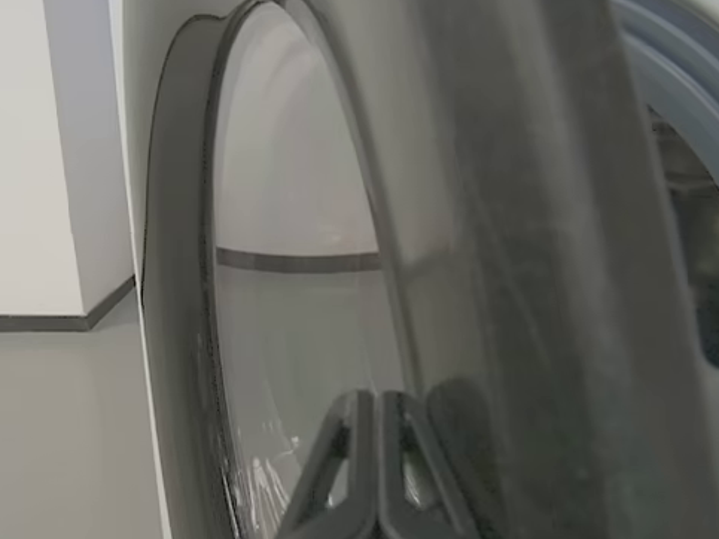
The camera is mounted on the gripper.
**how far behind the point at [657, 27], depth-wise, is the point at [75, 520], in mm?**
Approx. 680 millimeters.

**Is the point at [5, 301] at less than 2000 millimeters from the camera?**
Yep.

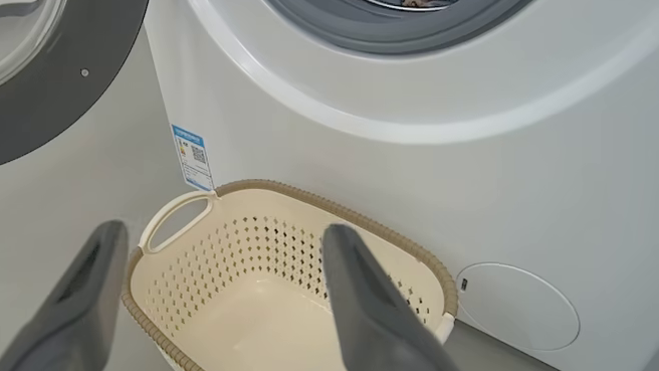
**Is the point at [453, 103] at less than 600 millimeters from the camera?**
Yep.

